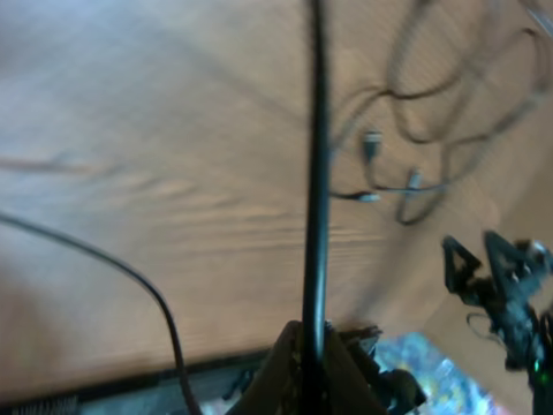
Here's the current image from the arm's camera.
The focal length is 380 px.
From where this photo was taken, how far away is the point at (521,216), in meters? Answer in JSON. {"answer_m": 0.994}
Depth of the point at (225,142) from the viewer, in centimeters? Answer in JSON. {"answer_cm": 29.7}
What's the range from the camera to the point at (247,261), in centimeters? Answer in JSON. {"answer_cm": 39.5}
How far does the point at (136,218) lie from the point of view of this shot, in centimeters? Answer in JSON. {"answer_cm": 28.7}
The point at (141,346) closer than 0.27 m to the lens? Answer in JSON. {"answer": false}
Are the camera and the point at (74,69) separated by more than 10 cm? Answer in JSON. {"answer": true}
